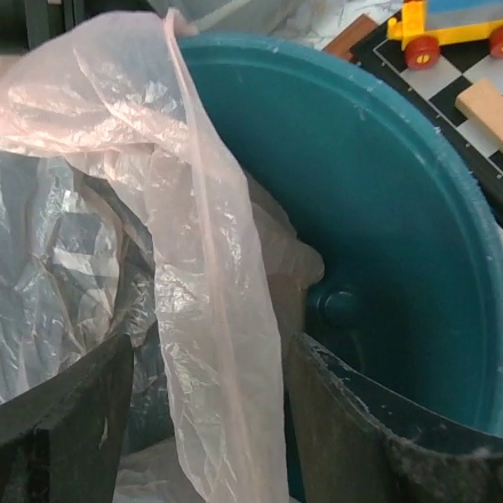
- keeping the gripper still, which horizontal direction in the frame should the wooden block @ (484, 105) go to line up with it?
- Left
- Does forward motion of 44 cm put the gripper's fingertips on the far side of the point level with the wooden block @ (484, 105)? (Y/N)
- Y
